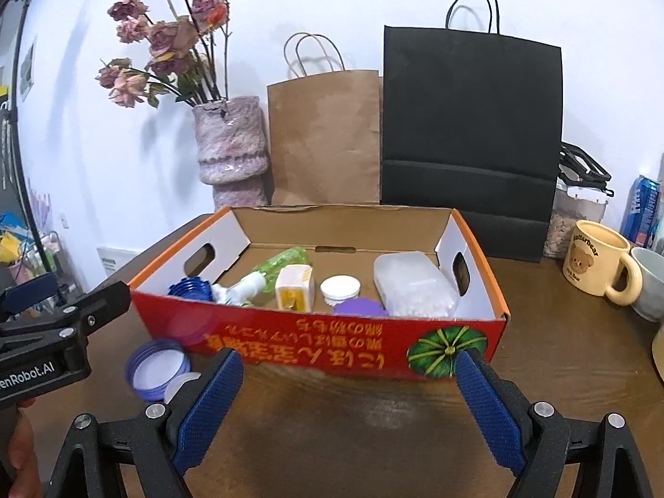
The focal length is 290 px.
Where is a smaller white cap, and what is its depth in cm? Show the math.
Pixel: (336, 289)
Edges: (323, 295), (359, 280)
Apparent span = √((359 − 323)² + (295 − 280)²) = 39 px
True span ≈ 4.2 cm
Distance from the camera = focal length × true span ÷ apparent span = 290 × 4.2 ÷ 39 = 31.2 cm
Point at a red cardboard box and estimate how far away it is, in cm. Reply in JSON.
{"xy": [342, 238], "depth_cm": 40.4}
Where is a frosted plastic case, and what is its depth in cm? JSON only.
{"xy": [410, 285], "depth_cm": 26.0}
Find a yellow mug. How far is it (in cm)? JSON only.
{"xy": [597, 253], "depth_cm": 27.1}
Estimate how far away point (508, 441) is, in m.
0.062
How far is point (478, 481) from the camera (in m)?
0.136
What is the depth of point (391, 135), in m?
0.358
